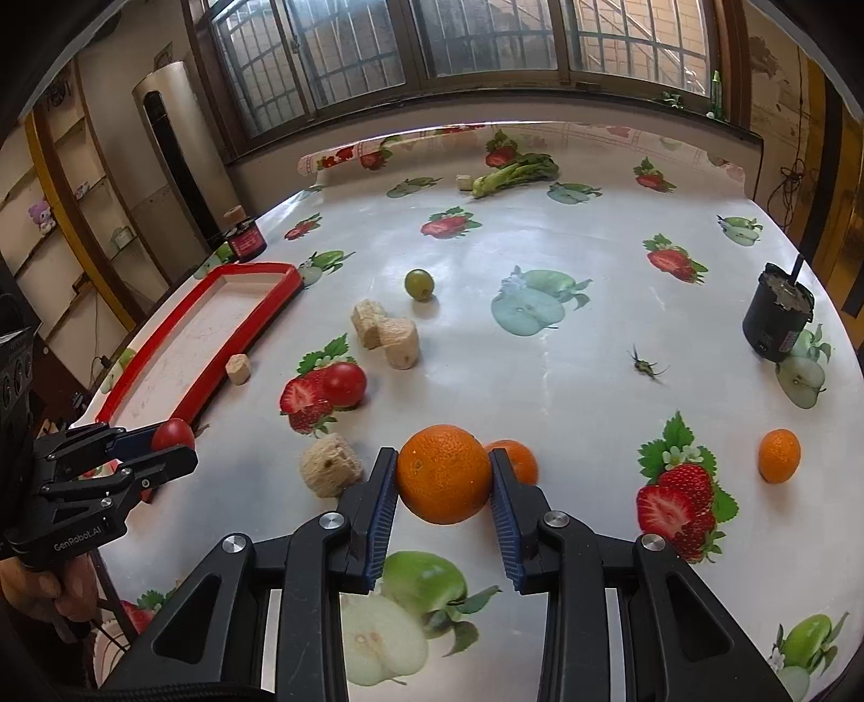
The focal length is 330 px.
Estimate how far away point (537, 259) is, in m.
0.304
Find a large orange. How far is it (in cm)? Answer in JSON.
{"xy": [443, 474], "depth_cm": 10.1}
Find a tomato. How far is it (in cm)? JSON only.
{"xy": [173, 431], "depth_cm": 15.2}
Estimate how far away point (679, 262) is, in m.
0.270
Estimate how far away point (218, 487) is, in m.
0.203
